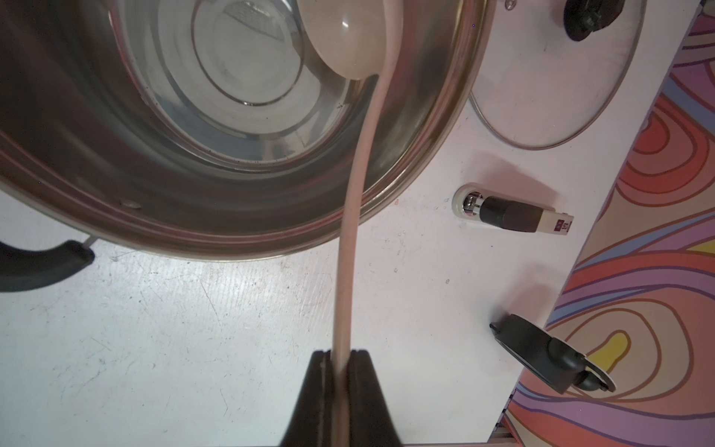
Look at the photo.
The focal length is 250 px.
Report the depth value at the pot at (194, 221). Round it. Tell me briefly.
Roughly 14 cm from the viewpoint.

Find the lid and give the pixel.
(542, 97)

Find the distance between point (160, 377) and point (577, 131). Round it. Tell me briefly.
approx 55 cm

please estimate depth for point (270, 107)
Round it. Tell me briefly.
Close to 22 cm.

